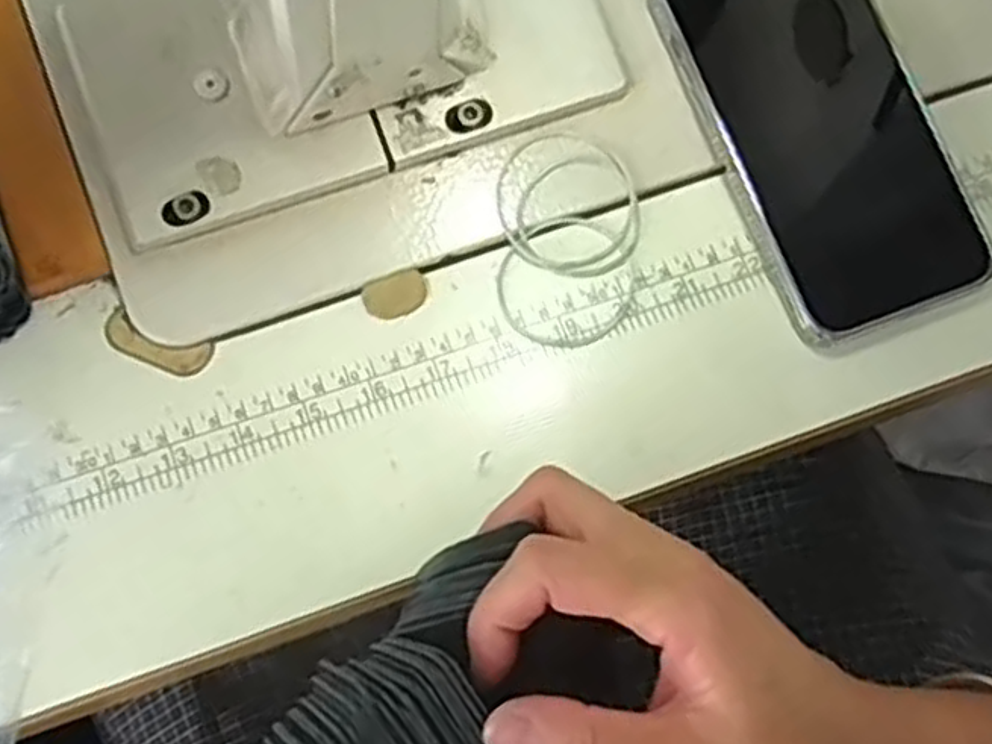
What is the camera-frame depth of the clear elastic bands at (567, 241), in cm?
37.7
